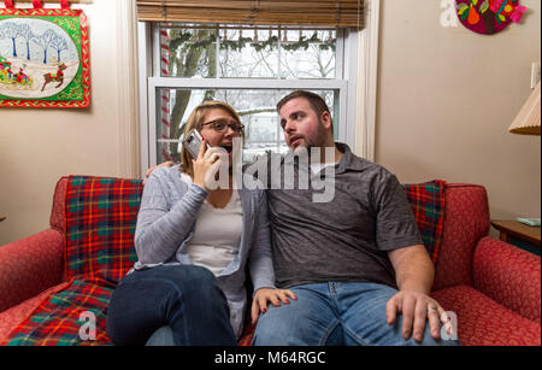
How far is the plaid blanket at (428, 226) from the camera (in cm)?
110.0
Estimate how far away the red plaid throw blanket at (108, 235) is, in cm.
106.1
